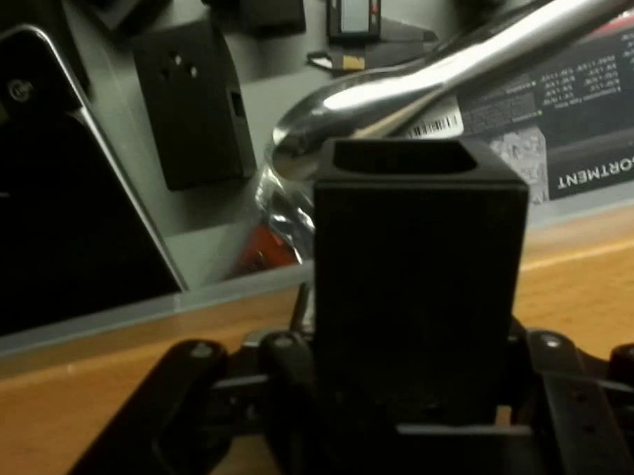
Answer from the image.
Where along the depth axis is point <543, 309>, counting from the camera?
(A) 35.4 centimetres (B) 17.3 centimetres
(B) 17.3 centimetres

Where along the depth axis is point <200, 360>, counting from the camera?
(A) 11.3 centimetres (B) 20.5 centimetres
(A) 11.3 centimetres

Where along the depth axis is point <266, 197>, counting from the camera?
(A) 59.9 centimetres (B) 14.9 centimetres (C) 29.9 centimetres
(C) 29.9 centimetres

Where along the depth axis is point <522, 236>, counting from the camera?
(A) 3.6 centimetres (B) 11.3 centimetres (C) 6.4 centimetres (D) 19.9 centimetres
(B) 11.3 centimetres

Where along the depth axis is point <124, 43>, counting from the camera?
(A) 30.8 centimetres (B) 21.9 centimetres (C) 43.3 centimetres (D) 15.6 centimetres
(A) 30.8 centimetres

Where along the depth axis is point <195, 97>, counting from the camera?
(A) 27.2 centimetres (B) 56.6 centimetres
(A) 27.2 centimetres

